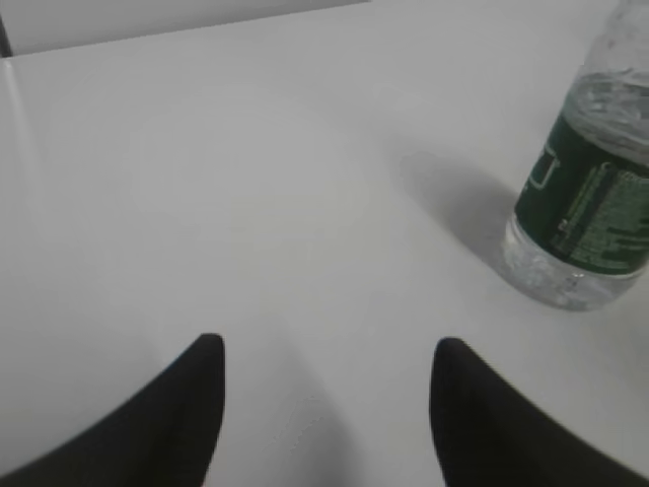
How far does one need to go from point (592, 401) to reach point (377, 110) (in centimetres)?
22.5

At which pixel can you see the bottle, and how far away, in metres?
[588,224], 0.193 metres

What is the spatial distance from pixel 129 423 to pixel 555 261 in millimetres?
182

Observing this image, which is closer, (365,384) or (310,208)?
(365,384)

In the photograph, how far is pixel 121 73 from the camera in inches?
13.87

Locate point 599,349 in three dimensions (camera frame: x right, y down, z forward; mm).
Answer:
(113, 50, 207)

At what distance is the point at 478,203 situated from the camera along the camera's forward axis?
10.82 inches

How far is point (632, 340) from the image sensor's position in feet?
0.693

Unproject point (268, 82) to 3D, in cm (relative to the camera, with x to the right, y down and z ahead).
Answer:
(-4.1, -10.5, 36.3)

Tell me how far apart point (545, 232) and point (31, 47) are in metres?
0.373

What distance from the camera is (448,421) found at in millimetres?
106

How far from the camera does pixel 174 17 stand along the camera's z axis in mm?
424

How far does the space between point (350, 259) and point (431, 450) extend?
0.091 meters

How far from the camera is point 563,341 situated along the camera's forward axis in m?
0.208

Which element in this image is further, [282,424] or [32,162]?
[32,162]

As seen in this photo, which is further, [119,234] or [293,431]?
[119,234]

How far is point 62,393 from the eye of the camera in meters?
0.171

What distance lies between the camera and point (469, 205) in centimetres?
27.3
